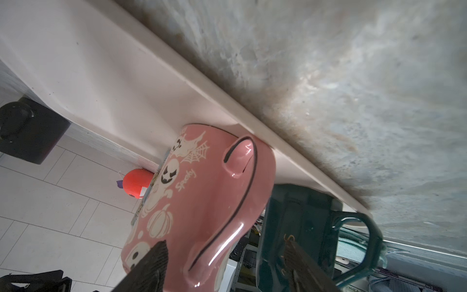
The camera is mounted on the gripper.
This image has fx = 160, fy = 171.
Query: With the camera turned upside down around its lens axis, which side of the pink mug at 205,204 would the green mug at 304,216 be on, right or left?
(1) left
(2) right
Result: (1)
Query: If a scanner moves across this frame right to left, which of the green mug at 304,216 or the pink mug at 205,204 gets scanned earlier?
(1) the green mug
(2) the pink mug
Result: (1)
